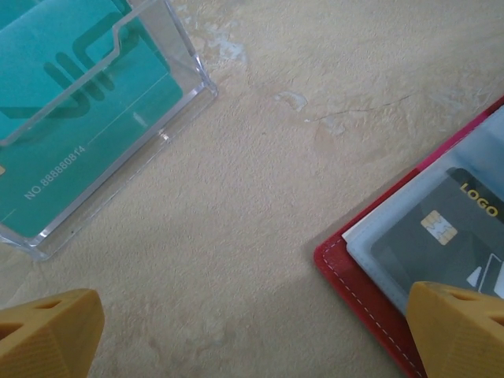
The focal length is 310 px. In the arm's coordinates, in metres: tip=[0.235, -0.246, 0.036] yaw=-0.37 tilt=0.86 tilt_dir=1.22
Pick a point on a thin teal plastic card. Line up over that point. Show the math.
Thin teal plastic card: pixel (53, 39)
Where the gripper would land: (252, 302)
Gap right in the image ≈ -0.069 m
Gap up in the image ≈ 0.085 m
Image right, in the arm's axes = (cos(yaw), sin(yaw)) = (cos(-0.37), sin(-0.37)) = (0.932, -0.362)
Image up, in the arm's axes = (-sin(yaw), cos(yaw)) = (0.362, 0.932)
Move = gap right × image right + gap up × image up = -0.069 × (0.932, -0.362) + 0.085 × (0.362, 0.932) = (-0.034, 0.104) m
Target = tip + move = (0.235, -0.246) + (-0.034, 0.104) = (0.201, -0.142) m
Distance to move = √((-0.034)² + 0.104²) = 0.109 m
Already lined up (within 0.02 m)? 0.109 ≥ 0.02, so no
